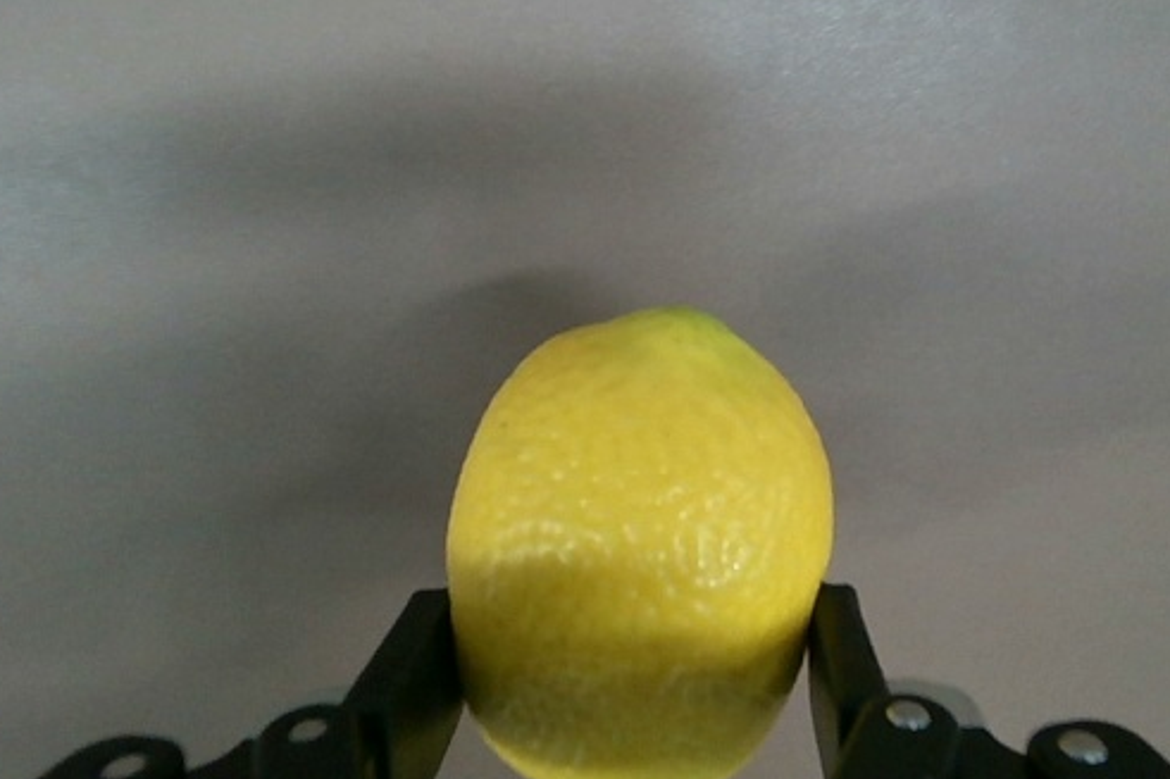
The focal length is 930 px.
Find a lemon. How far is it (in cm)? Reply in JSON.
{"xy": [637, 544], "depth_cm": 12.6}
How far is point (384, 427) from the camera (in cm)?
23.7
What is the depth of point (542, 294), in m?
0.231
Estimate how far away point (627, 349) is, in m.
0.143
